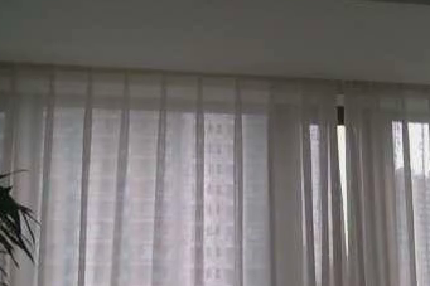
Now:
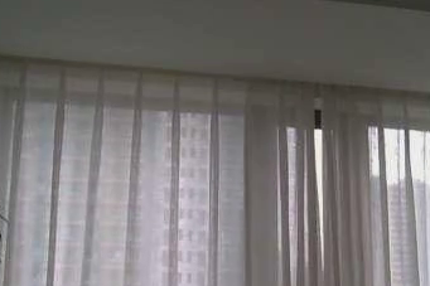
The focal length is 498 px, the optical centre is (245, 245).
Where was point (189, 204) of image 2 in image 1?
[216, 201]
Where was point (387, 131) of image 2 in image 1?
[411, 126]
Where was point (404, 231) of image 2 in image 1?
[429, 226]
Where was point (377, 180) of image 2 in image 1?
[402, 176]
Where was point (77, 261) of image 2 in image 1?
[107, 261]
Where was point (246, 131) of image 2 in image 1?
[269, 130]
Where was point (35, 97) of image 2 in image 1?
[64, 102]
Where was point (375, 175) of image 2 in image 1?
[399, 171]
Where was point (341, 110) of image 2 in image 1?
[363, 106]
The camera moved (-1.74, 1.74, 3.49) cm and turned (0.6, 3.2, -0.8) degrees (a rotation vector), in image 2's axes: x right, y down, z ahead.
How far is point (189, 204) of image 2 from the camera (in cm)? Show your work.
Match in image 1: (216, 201)
Lens distortion: small
Without the rotation = (216, 201) rotated by (-0.6, -3.2, 0.8) degrees = (189, 205)
Disparity in y = 205 - 204 = 1 px, too small to triangulate
Estimated depth ~ 240.4 cm
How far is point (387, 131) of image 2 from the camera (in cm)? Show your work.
Match in image 1: (411, 126)
Lens distortion: small
Without the rotation = (411, 126) rotated by (-0.6, -3.2, 0.8) degrees = (382, 136)
Disparity in x = 382 - 387 = -5 px, too small to triangulate
Estimated depth ~ 268.3 cm
